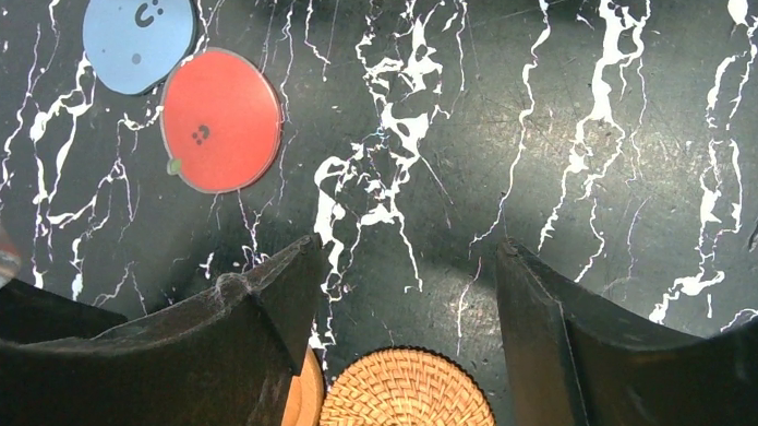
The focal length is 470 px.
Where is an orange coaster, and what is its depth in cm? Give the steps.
Position in the image: (221, 109)
Endpoints: (221, 49), (221, 191)
Apparent size = 191 − 49 = 142 px
Actual size ≈ 8.7 cm
Depth = focal length × actual size / apparent size = 470 × 8.7 / 142 = 28.8 cm
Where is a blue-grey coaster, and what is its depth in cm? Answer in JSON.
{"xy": [141, 23], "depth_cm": 29.8}
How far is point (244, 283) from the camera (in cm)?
10.3
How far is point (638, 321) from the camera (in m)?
0.081
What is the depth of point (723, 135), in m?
0.226
